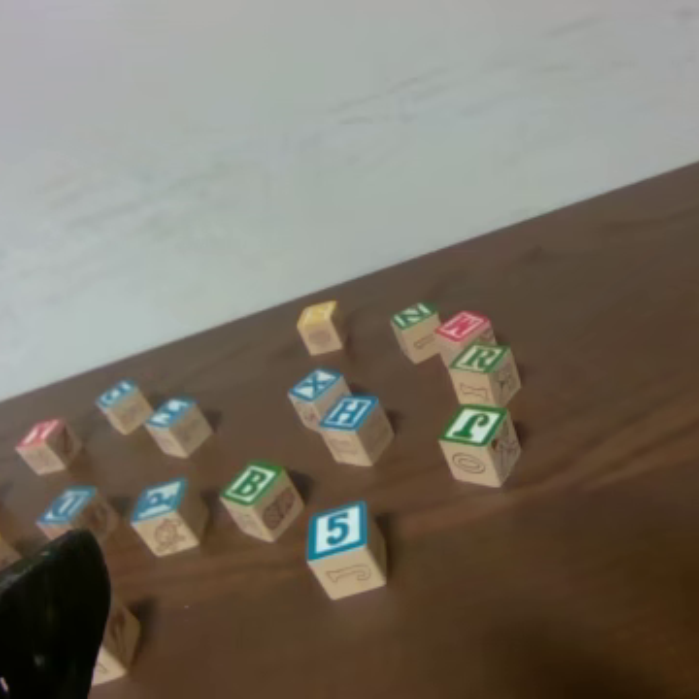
**Question:** Is the cube at x=480, y=443 still farther away than 100 mm along the line the tool tip is pointing?
**Answer:** Yes.

**Question:** Sighting down the gripper, is the cube at x=480, y=443 within 50 mm of that line?
**Answer:** No.

**Question:** Give the horizontal offset in the image from the fingertips to the block at x=346, y=552. Measure in millimetres. Use signs: + is right.
**Answer:** -31

**Question:** Does the TCP fall short of the block at x=346, y=552 after 63 mm along its heading?
**Answer:** Yes.

